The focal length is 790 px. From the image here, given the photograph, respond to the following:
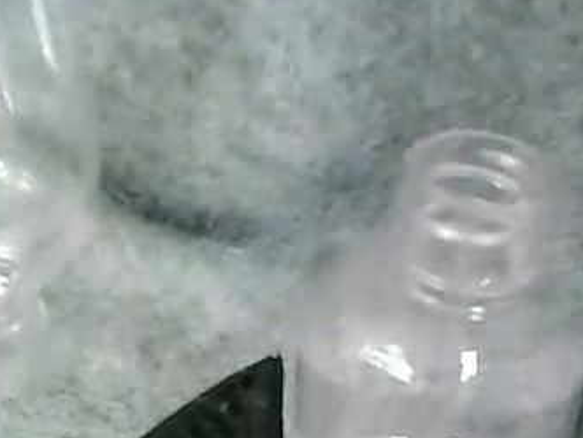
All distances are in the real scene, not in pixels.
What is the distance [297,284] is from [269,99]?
0.105 ft

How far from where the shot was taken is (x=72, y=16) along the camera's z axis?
0.11 meters

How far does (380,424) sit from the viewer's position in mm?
125

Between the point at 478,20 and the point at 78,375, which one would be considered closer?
the point at 478,20

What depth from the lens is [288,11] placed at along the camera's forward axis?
108 millimetres

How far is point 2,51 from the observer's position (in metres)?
0.12

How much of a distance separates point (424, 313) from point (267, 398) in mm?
28

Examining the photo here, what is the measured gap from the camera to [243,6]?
4.25 inches

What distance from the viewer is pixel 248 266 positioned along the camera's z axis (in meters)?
0.13

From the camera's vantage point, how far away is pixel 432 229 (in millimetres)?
114

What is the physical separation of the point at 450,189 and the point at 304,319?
3.3cm

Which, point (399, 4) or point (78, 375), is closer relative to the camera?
point (399, 4)

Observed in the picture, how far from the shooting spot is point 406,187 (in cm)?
11.8

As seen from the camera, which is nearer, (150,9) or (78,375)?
(150,9)

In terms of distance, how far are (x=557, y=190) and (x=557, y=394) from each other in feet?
0.11

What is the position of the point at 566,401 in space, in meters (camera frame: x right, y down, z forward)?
(0.044, 0.029, 0.122)

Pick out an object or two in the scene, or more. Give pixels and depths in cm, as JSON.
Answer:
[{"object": "bottle", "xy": [425, 421], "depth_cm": 12.4}]

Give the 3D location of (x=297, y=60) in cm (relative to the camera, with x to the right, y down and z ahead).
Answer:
(0.1, -2.2, 11.2)
